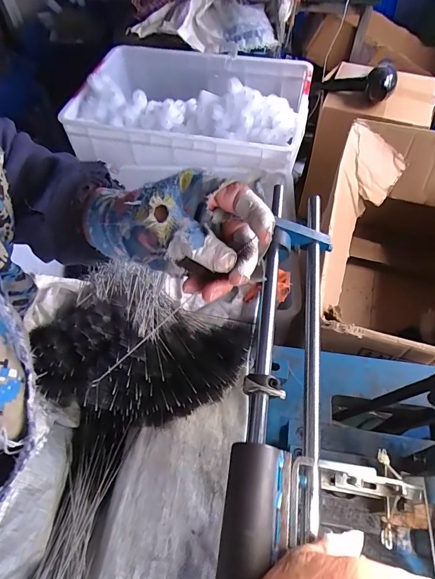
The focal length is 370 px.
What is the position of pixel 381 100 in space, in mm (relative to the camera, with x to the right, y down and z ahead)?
(467, -540, 1052)

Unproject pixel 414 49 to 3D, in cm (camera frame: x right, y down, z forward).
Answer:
(73.5, -89.7, 137.6)

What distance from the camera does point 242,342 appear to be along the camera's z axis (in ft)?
1.401

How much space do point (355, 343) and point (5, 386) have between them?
0.458 m

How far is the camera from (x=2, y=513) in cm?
30.6

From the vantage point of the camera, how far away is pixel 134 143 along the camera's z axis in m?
0.905

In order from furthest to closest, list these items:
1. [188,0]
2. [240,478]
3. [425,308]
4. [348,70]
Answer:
1. [348,70]
2. [188,0]
3. [425,308]
4. [240,478]

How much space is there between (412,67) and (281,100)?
0.630m

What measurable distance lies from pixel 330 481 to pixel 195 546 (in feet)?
0.495

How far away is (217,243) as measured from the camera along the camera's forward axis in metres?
0.247

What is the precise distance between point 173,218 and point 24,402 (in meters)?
0.155

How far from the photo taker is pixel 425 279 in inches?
33.31

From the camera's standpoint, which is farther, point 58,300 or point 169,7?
point 169,7

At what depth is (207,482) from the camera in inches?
15.56

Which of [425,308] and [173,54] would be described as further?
[173,54]

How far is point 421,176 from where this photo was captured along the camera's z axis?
0.846m

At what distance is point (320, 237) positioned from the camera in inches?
17.68

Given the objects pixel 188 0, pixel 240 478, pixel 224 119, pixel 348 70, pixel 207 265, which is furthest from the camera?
pixel 348 70

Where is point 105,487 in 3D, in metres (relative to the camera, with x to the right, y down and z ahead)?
(-0.119, 0.211, 0.392)

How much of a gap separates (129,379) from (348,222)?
0.597 m

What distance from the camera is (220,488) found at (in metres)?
0.387

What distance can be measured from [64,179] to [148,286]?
0.202 m

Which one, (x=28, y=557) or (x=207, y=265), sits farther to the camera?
(x=28, y=557)
